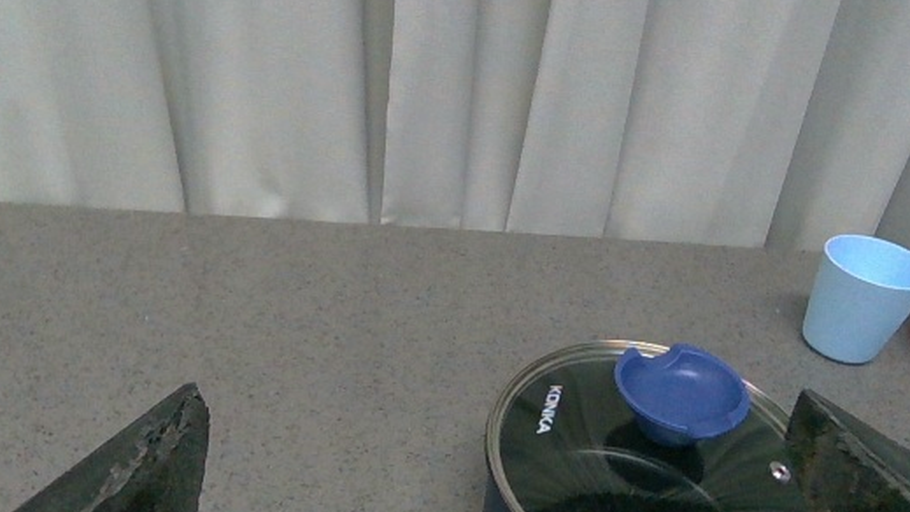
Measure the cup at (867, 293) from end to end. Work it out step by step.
True span ≈ 10.5 cm
Opposite edges: (845, 361), (885, 240)
Apparent span = √((885 - 845)² + (361 - 240)²) = 127 px
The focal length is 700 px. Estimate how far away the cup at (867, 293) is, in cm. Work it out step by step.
Depth = focal length · true span / apparent span = 700 · 10.5 / 127 = 57.9 cm
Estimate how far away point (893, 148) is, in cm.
65.1
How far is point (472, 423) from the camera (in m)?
0.480
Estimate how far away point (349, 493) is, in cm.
42.3
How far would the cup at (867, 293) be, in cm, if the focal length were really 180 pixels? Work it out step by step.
Depth = focal length · true span / apparent span = 180 · 10.5 / 127 = 14.9 cm
